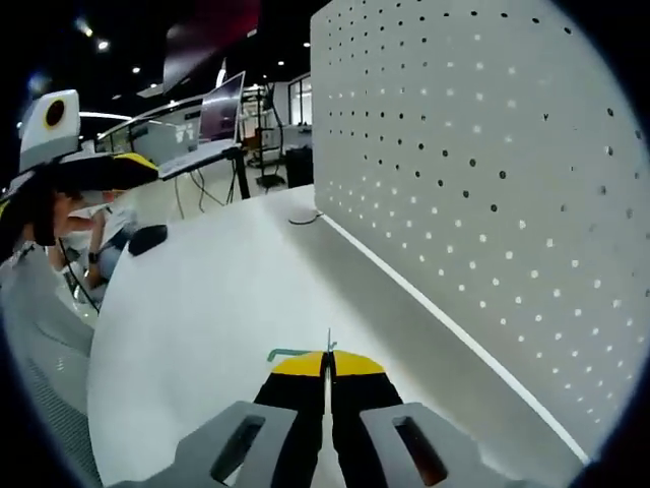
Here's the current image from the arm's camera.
Operator: Relative to the camera, is point 288,110 nearer than the thin green hook at 287,352? (yes/no)
Robot: No.
Operator: What is the depth value of point 260,373? Report lengths in feet. Just the number.
Robot: 0.5
Operator: How far into the scene is point 179,100, counting from the camera? Report lengths in feet. Just the number.
Robot: 12.6
Operator: Is point 167,368 farther from the camera than point 156,219, or is it the other way around?
Robot: point 156,219
Operator: Distance of point 212,145 from the lens? Report lengths in feet. Just the number.
Robot: 1.9
